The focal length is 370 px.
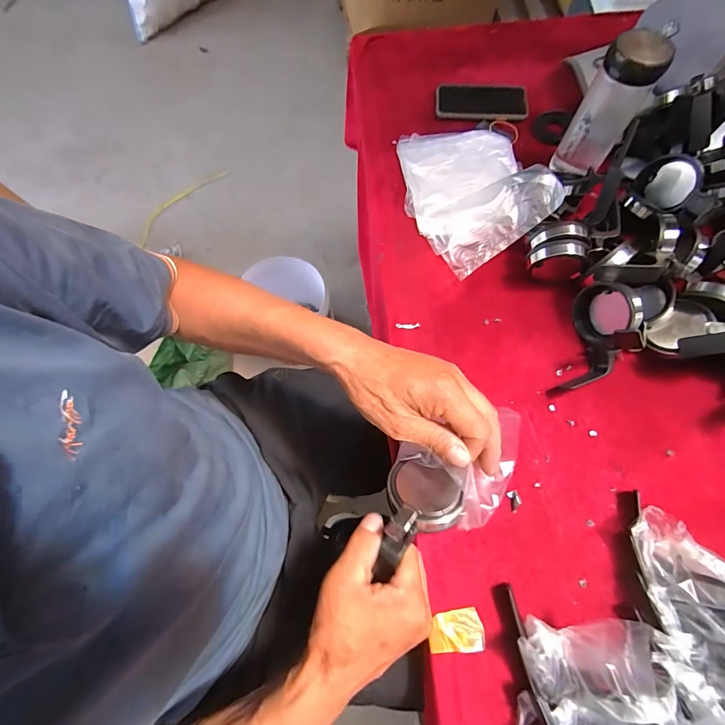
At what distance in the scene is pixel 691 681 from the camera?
0.31 metres

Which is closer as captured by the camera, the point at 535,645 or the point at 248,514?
the point at 535,645

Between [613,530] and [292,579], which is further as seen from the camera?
[292,579]

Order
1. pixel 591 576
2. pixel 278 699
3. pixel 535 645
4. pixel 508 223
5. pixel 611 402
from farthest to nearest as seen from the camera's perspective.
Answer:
pixel 508 223
pixel 611 402
pixel 591 576
pixel 535 645
pixel 278 699

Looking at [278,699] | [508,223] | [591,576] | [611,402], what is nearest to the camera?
[278,699]

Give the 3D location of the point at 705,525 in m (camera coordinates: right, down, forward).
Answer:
(0.354, 0.168, 0.381)

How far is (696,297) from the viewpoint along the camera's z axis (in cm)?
42.5

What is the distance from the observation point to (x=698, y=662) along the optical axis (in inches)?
12.49

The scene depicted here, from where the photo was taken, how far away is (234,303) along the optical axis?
0.36m

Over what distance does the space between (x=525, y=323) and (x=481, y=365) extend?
86mm

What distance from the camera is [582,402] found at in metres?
0.43

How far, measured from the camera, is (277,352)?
1.172 feet

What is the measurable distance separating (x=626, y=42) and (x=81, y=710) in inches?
29.03

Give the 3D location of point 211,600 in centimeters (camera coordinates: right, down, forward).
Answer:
(-13.3, 21.0, 32.5)

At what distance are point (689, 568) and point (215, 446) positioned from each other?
480 millimetres

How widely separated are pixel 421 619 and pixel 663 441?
341mm

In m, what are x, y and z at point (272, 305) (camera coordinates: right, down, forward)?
(-0.087, -0.055, 0.356)

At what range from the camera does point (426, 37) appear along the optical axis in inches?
26.76

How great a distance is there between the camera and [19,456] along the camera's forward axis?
0.626ft

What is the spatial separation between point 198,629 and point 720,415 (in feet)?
1.91

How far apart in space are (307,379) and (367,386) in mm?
264

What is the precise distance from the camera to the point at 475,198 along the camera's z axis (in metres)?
0.50

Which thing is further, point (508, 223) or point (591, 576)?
point (508, 223)
